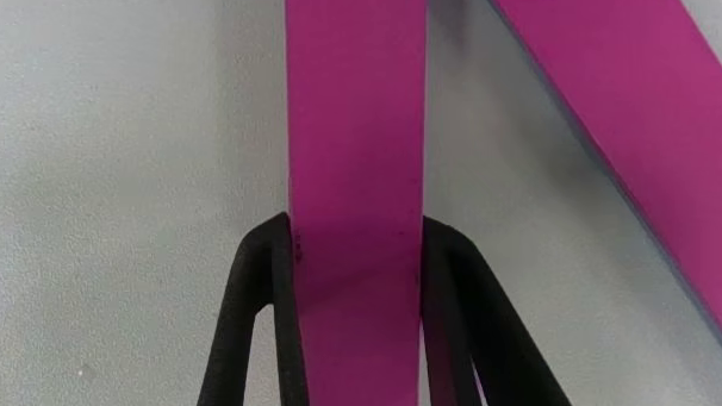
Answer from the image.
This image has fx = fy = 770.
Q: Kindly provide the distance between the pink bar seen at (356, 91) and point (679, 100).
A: Roughly 0.046 m.
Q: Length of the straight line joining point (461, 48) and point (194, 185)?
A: Roughly 0.047 m.
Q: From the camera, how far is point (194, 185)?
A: Roughly 0.125 m.
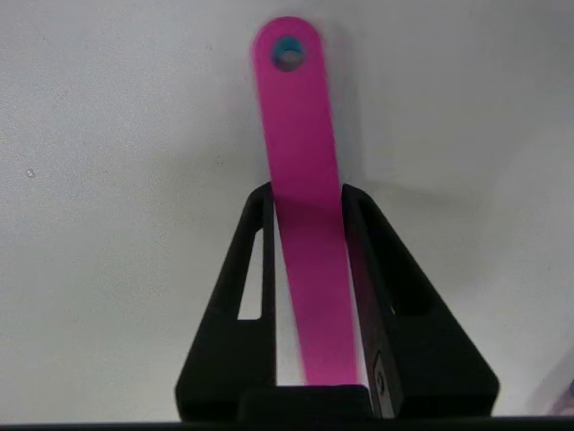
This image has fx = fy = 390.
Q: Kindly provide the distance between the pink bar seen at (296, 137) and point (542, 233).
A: Roughly 0.091 m.
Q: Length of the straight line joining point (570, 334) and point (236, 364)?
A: Roughly 0.134 m.
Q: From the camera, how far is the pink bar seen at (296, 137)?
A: Roughly 0.109 m.
